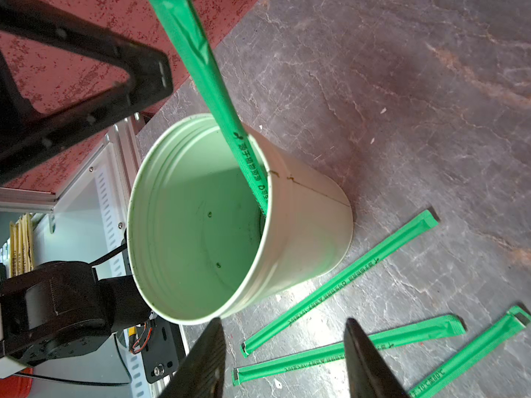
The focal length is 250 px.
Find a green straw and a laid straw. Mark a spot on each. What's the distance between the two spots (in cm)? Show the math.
Green straw: at (422, 222), depth ~ 21.4 cm
Laid straw: at (444, 326), depth ~ 19.8 cm
Offset in the image plane ~ 7.5 cm
Depth offset = 21.4 - 19.8 = 1.6 cm
Straight-line distance = sqrt(offset in the image plane**2 + depth offset**2) = sqrt(7.5**2 + 1.6**2) = 7.7 cm
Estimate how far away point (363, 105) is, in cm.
25.5
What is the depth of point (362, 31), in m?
0.265
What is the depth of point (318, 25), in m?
0.292
